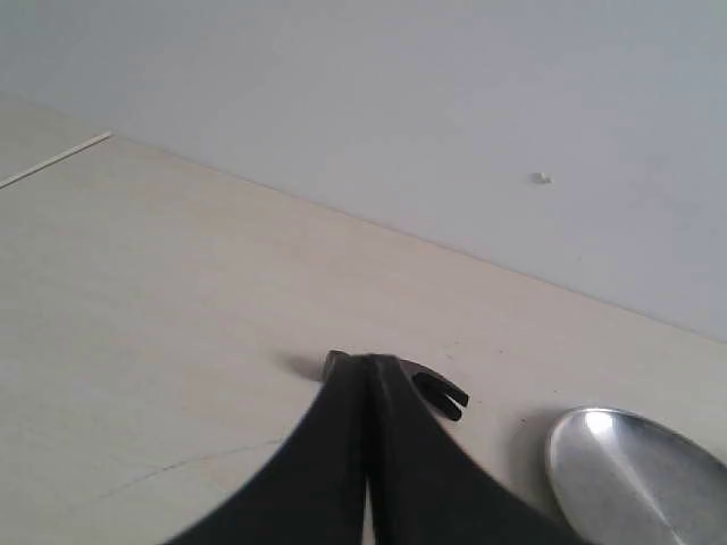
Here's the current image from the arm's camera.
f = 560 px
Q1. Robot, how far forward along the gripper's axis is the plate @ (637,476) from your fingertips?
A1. Still 235 millimetres.

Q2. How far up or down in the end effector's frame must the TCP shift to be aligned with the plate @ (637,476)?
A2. You'd move 237 millimetres down.

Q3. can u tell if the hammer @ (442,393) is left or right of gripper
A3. Right for the hammer @ (442,393).

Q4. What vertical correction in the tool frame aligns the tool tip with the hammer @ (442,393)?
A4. It's 187 millimetres down.

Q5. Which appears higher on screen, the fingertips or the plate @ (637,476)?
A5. In the image, the fingertips appear higher than the plate @ (637,476).

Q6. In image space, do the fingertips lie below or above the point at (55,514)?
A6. In the image, the fingertips are above the point at (55,514).

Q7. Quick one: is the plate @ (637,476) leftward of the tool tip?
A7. no

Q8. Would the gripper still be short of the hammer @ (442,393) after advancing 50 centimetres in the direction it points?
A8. no

